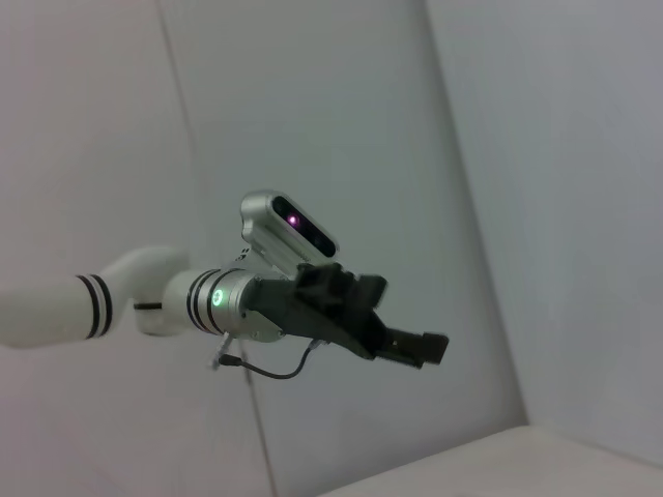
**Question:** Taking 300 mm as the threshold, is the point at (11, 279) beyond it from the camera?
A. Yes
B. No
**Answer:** A

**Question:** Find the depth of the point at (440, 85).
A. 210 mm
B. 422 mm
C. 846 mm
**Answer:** C

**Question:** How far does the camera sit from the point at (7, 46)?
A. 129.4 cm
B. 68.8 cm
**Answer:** B

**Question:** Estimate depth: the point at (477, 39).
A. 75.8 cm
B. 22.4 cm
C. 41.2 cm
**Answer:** A

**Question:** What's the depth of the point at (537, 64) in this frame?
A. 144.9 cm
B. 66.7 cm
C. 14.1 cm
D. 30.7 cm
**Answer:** B

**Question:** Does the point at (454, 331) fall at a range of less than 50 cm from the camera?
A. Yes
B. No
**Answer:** B

